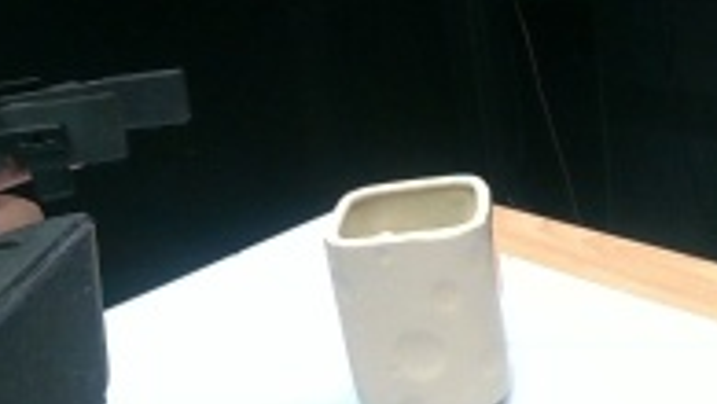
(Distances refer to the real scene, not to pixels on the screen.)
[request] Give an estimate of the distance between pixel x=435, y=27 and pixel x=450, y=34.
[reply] 0.05 metres.
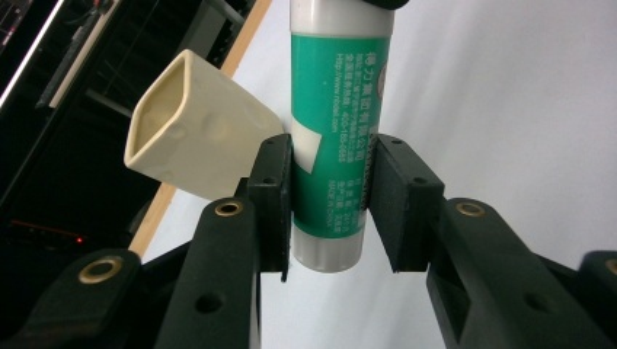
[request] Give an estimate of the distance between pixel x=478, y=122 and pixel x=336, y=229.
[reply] 0.13 metres.
